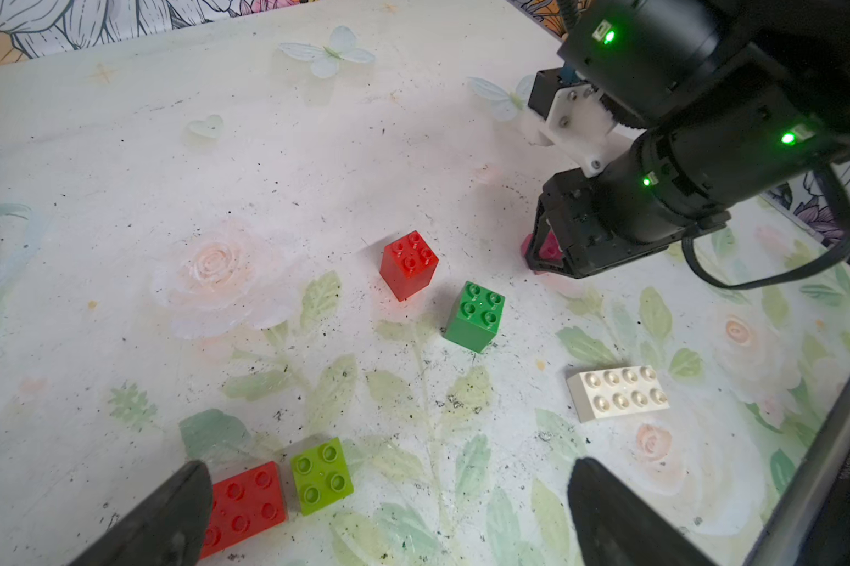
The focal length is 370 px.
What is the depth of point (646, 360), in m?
0.310
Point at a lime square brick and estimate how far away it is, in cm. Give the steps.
Position in the image: (320, 466)
Edges: (295, 484), (347, 468)
Span in the image = √((347 − 295)² + (484 − 468)²) = 54 px
Physical span ≈ 3.1 cm
Depth = focal length × physical span ÷ span in the image = 370 × 3.1 ÷ 54 = 21.2 cm
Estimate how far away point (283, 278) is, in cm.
30.3
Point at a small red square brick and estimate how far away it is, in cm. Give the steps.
Position in the image: (408, 265)
Edges: (385, 280), (430, 249)
Span in the image = √((430 − 385)² + (280 − 249)²) = 55 px
Physical span ≈ 4.4 cm
Depth = focal length × physical span ÷ span in the image = 370 × 4.4 ÷ 55 = 29.6 cm
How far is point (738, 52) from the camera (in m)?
0.155
